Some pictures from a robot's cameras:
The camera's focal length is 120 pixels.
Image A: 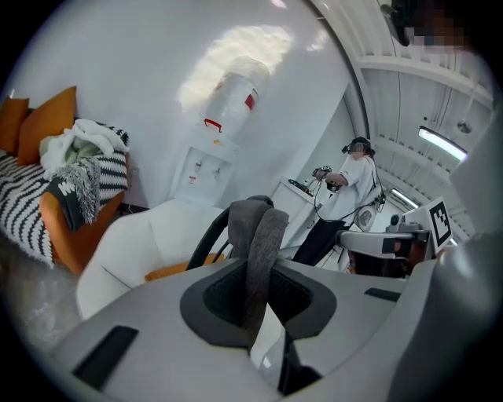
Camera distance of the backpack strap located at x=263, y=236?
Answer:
The depth is 0.095 m.
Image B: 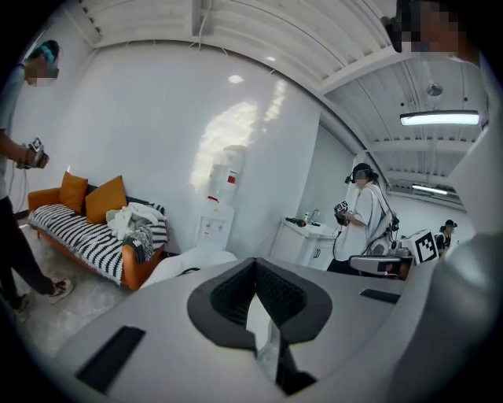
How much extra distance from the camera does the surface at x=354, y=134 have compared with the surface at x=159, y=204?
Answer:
0.767 m.
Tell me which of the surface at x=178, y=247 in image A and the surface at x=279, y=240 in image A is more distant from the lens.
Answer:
The surface at x=178, y=247 in image A sits farther back.
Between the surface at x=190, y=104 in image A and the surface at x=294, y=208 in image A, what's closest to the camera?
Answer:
The surface at x=190, y=104 in image A.
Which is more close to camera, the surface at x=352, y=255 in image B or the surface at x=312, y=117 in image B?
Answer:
The surface at x=352, y=255 in image B is nearer.
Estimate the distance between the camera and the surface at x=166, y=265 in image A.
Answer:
Somewhere near 0.401 m.
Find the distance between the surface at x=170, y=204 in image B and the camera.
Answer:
Roughly 1.090 m.
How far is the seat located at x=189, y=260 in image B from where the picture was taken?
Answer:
0.759 m from the camera.
